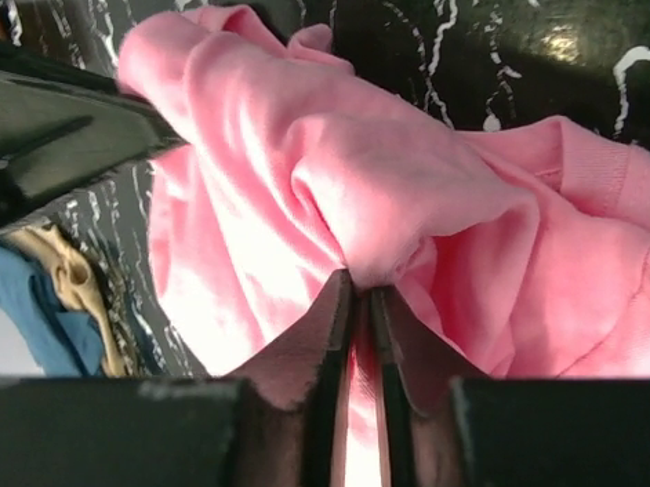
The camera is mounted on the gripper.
How much further from the lens than point (532, 97) is point (365, 37)? In mm, please.
=> 36 mm
Is point (2, 25) more remote from the camera than the shirt at (363, 279)?
=> Yes
What distance is point (287, 392) from the camera at? In mm, please.
=> 74 mm
camera to point (167, 253) distance pls
In mm, please.
=> 243 mm
